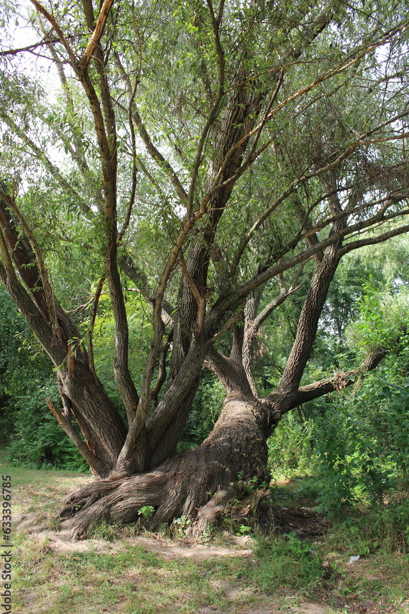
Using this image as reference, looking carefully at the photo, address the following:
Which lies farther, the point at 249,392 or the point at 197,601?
the point at 249,392

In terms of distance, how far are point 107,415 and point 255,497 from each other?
192 cm

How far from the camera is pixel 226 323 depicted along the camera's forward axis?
518 centimetres

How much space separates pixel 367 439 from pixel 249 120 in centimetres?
359

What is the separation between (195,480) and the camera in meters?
4.79

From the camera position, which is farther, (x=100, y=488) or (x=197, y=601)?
(x=100, y=488)

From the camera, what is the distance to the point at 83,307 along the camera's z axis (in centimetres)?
542

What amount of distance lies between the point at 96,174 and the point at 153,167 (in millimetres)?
1926

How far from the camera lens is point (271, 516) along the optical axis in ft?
15.6

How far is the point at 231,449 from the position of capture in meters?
5.36

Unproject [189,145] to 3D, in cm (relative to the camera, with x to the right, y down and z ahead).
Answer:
(-21, -226, 625)

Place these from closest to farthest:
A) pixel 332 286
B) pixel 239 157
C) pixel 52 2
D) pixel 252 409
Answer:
pixel 52 2 → pixel 239 157 → pixel 252 409 → pixel 332 286

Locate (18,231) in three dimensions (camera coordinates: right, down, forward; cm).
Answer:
(-195, -79, 467)

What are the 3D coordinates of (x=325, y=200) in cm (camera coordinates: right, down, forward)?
(188, -165, 692)

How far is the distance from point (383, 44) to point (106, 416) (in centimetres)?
466

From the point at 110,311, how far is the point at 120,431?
1677 mm

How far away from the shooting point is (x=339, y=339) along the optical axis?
56.5 feet

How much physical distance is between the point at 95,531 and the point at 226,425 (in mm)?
2221

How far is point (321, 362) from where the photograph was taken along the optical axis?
13714mm

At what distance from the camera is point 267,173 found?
17.3 feet

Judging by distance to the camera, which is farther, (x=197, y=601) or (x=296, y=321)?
(x=296, y=321)

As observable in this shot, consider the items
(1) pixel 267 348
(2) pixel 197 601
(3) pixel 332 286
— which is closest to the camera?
(2) pixel 197 601

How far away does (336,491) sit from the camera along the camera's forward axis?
4427mm
